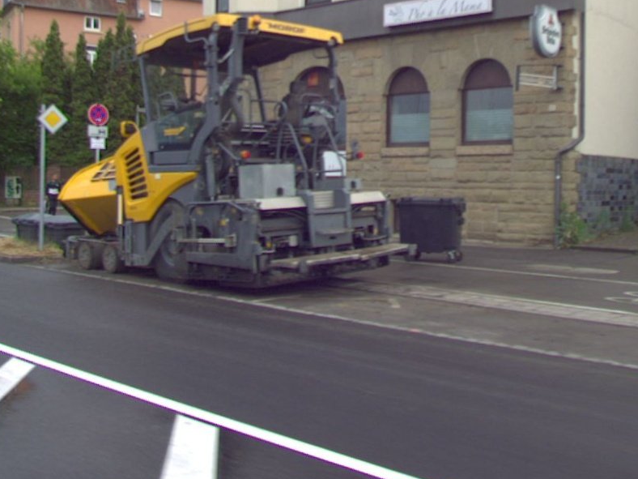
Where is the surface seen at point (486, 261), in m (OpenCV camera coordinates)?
(3.12, 0.39, 14.94)

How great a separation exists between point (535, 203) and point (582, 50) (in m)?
3.39

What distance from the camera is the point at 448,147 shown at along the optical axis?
745 inches

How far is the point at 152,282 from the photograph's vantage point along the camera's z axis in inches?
497

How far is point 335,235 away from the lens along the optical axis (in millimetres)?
11532

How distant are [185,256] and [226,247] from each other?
2.94 feet

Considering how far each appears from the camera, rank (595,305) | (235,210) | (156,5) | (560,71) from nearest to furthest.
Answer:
(595,305)
(235,210)
(560,71)
(156,5)

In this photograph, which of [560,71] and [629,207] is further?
[629,207]

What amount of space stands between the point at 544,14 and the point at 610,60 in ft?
10.1

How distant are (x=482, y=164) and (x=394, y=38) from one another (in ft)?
13.1

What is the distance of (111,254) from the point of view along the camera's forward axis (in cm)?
1361

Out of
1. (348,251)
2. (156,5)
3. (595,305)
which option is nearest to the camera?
(595,305)

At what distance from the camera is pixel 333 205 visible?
11887 millimetres

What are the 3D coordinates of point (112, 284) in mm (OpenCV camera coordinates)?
(-3048, 637, 12229)

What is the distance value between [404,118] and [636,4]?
638 cm

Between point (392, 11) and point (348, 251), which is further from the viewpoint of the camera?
point (392, 11)

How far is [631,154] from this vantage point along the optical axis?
19.4 meters

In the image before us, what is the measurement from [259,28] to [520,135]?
8.00 meters

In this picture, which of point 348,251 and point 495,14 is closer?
point 348,251

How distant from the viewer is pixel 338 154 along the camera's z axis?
38.7 feet

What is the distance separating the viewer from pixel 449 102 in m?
18.8

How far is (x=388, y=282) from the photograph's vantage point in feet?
40.3

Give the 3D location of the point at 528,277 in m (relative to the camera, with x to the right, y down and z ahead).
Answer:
(3.31, 0.57, 12.71)
